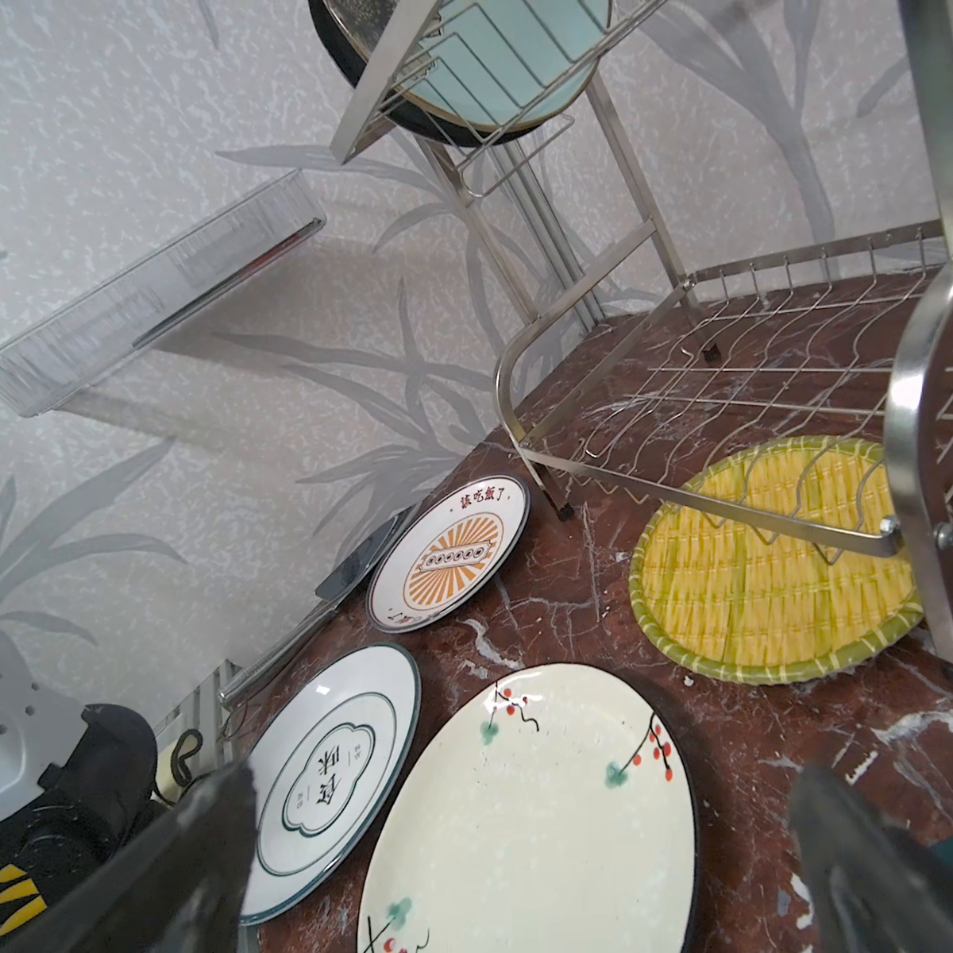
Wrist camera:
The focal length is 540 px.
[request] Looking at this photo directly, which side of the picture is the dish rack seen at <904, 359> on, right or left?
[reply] Right
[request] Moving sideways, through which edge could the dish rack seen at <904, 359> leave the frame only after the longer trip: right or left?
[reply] Left
